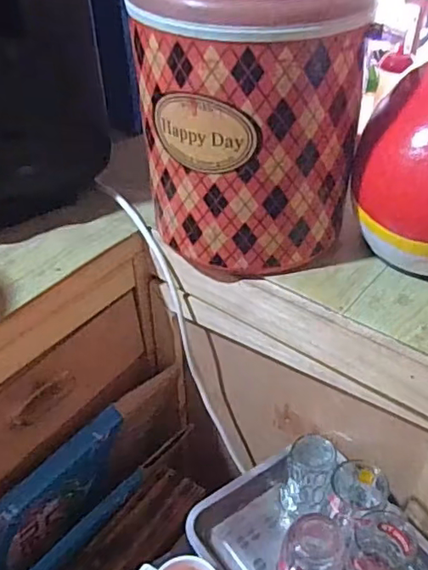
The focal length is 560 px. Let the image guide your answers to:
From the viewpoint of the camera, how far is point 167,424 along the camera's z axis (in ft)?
3.27

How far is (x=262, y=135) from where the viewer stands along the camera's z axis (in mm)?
617

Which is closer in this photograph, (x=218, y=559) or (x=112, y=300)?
(x=218, y=559)

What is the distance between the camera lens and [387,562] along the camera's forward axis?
0.69 m

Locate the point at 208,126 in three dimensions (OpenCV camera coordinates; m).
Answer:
(-0.005, -0.168, 0.624)

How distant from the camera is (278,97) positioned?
595 millimetres

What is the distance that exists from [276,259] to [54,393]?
0.36 m

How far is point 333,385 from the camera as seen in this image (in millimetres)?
757

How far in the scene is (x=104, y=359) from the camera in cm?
86.0

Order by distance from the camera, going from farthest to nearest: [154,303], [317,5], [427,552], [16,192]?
[154,303] > [16,192] > [427,552] > [317,5]

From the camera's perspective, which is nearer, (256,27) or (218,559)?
(256,27)

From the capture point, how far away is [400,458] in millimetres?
753

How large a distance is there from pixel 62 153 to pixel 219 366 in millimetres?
401

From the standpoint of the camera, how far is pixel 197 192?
2.231 feet

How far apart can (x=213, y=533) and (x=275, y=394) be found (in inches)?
9.00

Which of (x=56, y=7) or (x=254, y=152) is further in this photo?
(x=56, y=7)

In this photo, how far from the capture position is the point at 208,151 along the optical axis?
640 millimetres

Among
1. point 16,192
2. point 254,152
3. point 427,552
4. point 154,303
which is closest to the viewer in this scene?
point 254,152

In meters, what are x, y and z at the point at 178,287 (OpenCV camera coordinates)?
(-0.052, 0.007, 0.836)

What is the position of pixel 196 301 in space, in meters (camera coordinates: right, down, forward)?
(-0.025, 0.028, 0.840)

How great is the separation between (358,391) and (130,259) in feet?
1.24

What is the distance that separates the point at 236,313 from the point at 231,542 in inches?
12.69

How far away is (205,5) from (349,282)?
0.36 m
